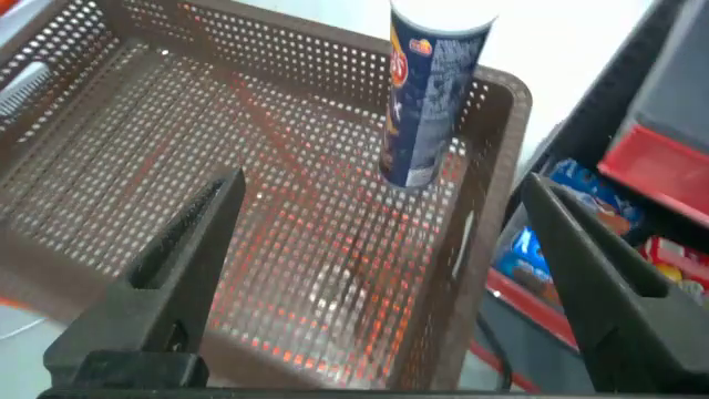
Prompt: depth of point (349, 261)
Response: It's roughly 36.4 centimeters from the lens.

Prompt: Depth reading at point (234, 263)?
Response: Approximately 37.4 centimeters.

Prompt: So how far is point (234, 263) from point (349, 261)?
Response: roughly 12.0 centimeters

